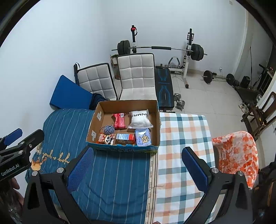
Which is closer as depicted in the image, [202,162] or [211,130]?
[202,162]

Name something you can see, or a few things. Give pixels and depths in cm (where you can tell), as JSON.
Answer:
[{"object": "pale blue tissue pack", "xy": [143, 137], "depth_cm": 50.9}, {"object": "white pillow-shaped pouch", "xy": [140, 120], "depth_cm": 53.6}, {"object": "open brown cardboard box", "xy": [156, 123]}, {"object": "blue-white yarn ball", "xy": [108, 129], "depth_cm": 52.4}, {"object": "red wrapped packet", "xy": [119, 121], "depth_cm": 57.8}]

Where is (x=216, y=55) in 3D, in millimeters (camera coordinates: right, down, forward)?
(1729, -1351, 1531)

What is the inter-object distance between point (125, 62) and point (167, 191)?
113.6 centimetres

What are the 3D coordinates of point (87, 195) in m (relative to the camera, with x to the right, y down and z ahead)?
(-0.242, 0.383, 0.377)

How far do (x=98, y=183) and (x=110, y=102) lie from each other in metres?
0.435

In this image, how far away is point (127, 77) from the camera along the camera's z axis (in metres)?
1.147

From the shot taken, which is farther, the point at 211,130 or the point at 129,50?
the point at 129,50

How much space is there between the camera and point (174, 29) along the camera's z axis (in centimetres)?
133.6

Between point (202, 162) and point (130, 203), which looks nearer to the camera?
point (202, 162)

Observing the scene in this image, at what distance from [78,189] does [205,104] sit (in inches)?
76.69

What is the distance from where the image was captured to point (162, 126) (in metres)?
0.575

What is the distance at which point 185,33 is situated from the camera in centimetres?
134.6

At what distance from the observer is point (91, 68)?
3.044 feet

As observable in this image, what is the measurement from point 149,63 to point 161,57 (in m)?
1.113

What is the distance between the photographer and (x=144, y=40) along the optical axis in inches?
63.35

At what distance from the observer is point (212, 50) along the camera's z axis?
1.484 m

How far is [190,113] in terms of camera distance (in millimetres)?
1464
